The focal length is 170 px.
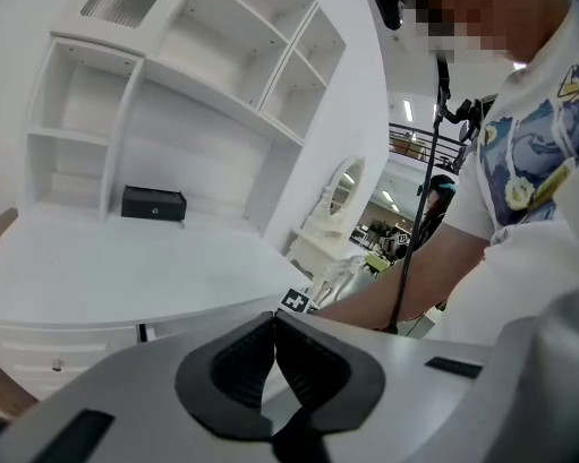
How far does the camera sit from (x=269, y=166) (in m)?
0.857

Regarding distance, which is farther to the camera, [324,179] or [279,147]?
[324,179]

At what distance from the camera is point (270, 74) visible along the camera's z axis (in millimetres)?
478

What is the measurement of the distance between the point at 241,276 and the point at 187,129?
60.1 cm

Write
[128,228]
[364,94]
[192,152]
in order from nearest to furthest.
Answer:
[128,228] → [192,152] → [364,94]

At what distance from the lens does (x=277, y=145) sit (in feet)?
2.705

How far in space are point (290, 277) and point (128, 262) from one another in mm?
504

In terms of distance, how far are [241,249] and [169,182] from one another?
1.379 feet

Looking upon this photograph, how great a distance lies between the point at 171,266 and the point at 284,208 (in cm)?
87.6

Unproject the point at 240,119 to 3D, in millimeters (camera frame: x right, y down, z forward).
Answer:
(-197, -469, 616)

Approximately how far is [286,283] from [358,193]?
155.7 centimetres

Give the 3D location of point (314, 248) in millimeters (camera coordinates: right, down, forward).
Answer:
(183, 125, 1245)

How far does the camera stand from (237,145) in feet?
2.390

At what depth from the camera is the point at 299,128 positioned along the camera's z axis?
71.6 centimetres

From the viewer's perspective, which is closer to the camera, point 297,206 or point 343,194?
point 297,206

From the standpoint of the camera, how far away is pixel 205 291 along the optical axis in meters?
0.362

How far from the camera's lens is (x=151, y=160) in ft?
1.665

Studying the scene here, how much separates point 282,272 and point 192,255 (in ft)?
1.060

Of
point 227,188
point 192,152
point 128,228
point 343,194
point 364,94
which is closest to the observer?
point 128,228

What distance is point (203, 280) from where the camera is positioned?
390 millimetres

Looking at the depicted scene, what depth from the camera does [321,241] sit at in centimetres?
133.5

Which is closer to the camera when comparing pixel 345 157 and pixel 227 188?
pixel 227 188

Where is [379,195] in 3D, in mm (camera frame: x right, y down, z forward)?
(2578, -1029, 4601)
